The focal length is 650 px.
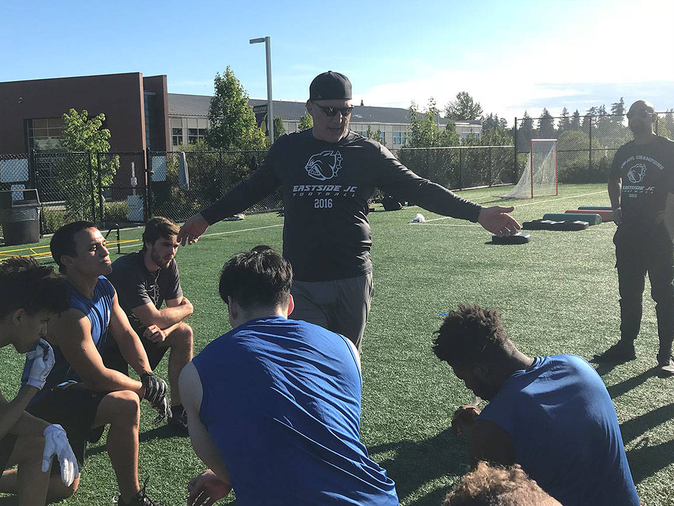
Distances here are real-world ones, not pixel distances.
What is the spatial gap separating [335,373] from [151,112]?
45130 millimetres

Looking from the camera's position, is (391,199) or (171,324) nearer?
(171,324)

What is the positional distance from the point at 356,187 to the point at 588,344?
3455 millimetres

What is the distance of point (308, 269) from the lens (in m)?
3.78

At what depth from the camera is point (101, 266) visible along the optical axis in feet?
11.3

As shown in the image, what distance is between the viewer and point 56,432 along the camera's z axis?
2861 mm

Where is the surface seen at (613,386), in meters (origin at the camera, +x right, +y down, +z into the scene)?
(2.12, 1.03, 5.00)

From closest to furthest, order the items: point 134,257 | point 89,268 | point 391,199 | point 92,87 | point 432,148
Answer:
point 89,268 → point 134,257 → point 391,199 → point 432,148 → point 92,87

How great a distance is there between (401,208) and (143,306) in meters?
17.0

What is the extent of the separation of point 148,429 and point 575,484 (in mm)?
3139

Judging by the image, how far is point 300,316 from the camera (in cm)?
380

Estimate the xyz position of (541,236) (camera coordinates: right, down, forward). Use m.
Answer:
(4.24, -0.34, 13.50)

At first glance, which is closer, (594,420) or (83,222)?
(594,420)

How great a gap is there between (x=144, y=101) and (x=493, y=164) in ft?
76.0

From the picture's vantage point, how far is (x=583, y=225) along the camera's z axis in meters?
14.3

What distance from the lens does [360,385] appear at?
224 centimetres

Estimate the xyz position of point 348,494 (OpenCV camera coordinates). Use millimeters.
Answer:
(33, 709, 1918)

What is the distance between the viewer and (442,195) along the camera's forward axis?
3.76 metres

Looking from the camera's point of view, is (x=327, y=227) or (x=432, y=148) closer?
(x=327, y=227)

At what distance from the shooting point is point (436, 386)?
5132 millimetres

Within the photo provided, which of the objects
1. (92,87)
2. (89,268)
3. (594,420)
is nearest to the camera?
(594,420)

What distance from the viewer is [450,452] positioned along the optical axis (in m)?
4.00

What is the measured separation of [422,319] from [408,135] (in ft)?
115
